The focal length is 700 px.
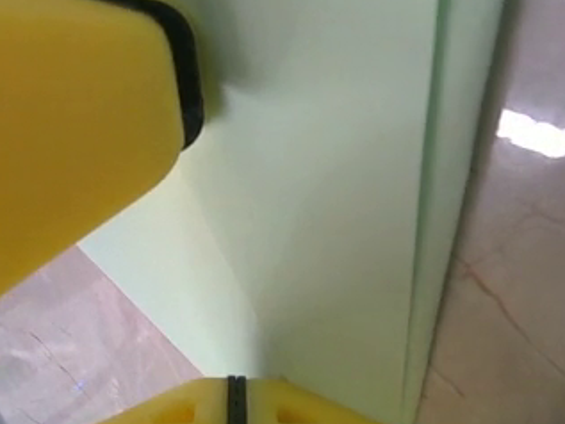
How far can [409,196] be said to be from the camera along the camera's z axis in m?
0.06

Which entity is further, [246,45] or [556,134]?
[246,45]

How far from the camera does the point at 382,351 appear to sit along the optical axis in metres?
0.07

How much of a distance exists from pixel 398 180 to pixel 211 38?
1.06 inches

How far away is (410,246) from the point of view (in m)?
0.06

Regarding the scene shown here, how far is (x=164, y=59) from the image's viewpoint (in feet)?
0.20

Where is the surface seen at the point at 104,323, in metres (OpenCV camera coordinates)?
(-0.036, 0.022, 0.139)

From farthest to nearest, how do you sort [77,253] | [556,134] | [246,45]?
[77,253]
[246,45]
[556,134]

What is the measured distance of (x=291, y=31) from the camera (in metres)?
0.06

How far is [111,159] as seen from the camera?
0.196ft

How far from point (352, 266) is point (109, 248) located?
62 mm

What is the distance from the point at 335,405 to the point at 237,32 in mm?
44

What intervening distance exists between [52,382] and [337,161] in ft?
0.50

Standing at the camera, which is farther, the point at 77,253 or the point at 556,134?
the point at 77,253

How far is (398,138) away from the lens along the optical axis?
0.06m

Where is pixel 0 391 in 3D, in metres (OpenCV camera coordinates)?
(-0.109, 0.069, 0.268)

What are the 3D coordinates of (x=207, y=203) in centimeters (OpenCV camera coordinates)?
(-1.0, -0.1, 8.9)

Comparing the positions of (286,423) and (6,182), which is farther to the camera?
(286,423)

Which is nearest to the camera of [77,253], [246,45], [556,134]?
[556,134]

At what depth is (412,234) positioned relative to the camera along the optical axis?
0.208ft

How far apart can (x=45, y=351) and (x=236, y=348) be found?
0.355 feet

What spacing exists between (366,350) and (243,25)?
3.6 cm

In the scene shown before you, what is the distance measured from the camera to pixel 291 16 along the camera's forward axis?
64mm
